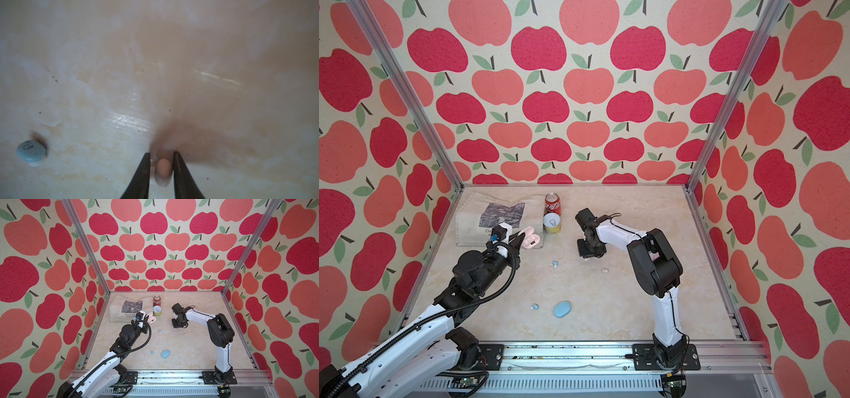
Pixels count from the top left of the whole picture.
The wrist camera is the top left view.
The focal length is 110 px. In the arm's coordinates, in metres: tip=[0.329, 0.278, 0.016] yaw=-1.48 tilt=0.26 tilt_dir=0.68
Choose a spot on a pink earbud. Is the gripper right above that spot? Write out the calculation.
Pink earbud: at (163, 169)
Where the gripper would land: (161, 159)
Gap right in the picture ≈ 0.002 m
Gap up in the picture ≈ -0.004 m
Picture right, in the arm's axes = (cos(yaw), sin(yaw)) = (cos(-1.48), sin(-1.48)) = (0.091, -0.996)
Picture up, in the arm's axes = (-sin(yaw), cos(yaw)) = (0.996, 0.091)
Move = gap right · picture right + gap up · picture up = 0.002 · (0.091, -0.996) + (-0.004) · (0.996, 0.091) = (-0.004, -0.002) m
Goal = tip + move = (0.329, 0.278) + (-0.004, -0.002) = (0.325, 0.276) m
Length of the move = √((-0.004)² + (-0.002)²) = 0.004 m
Lined up (within 0.02 m)? 0.004 < 0.02, so yes
